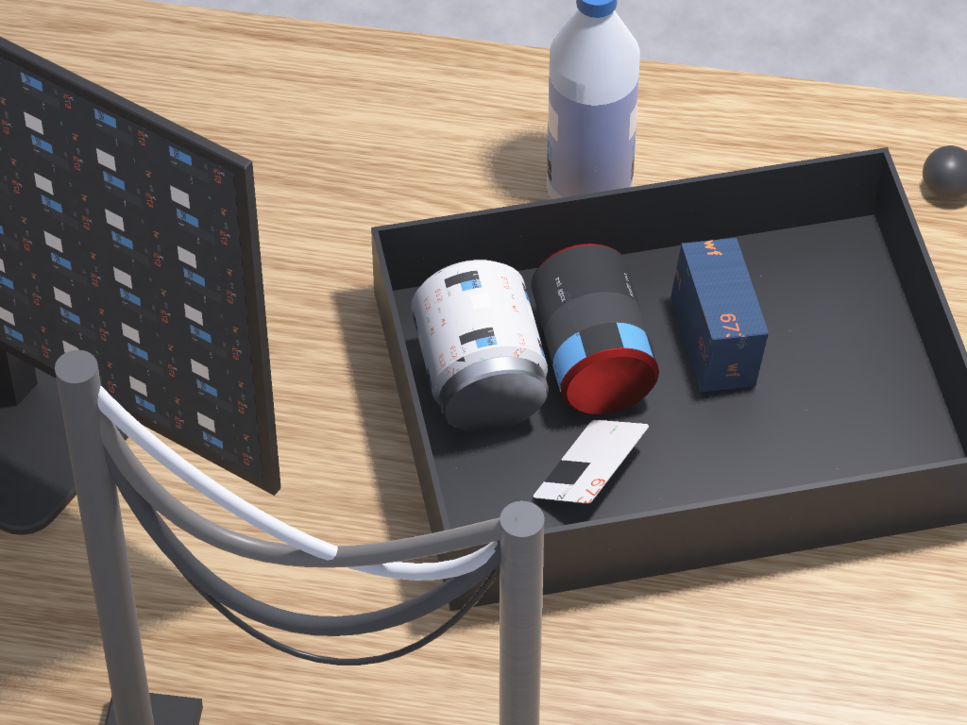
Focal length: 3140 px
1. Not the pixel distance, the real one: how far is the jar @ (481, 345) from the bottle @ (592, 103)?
22cm
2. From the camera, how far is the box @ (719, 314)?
230cm
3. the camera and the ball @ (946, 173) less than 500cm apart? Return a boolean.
true
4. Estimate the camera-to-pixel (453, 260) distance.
238cm
